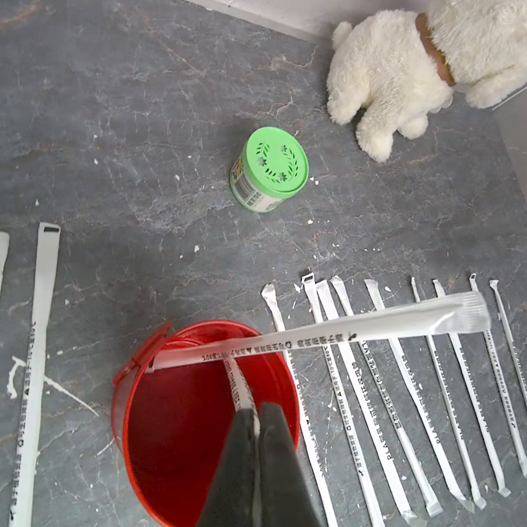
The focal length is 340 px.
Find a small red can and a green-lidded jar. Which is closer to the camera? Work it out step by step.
Small red can: pixel (172, 452), depth: about 24.8 cm
Green-lidded jar: pixel (269, 170), depth: about 32.1 cm
Comparison: 24.8 < 32.1
Answer: small red can
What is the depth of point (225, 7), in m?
0.445
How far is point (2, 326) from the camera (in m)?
0.239
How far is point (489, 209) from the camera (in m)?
0.556
